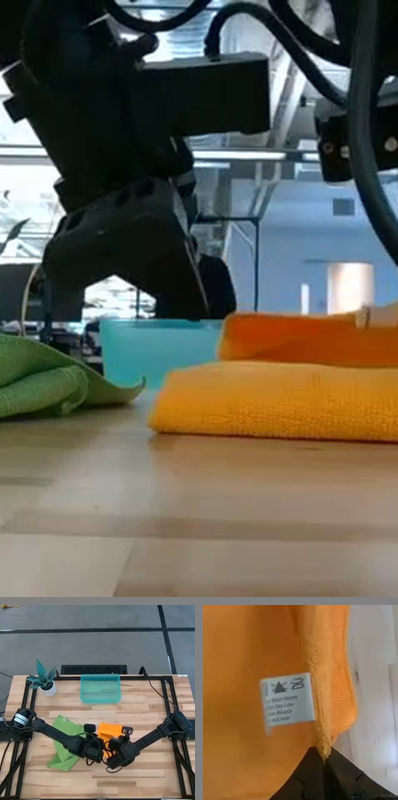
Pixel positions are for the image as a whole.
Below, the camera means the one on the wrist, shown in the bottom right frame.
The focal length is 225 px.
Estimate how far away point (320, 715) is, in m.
0.106
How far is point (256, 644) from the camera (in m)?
0.134
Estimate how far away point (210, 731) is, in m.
0.125
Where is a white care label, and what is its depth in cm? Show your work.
Pixel: (288, 701)
Edge pixels: (284, 676), (291, 723)
Span in the image = √((291 − 284)² + (723 − 676)²) = 48 px
True span ≈ 2.2 cm
Depth = focal length × true span ÷ span in the image = 225 × 2.2 ÷ 48 = 10.3 cm
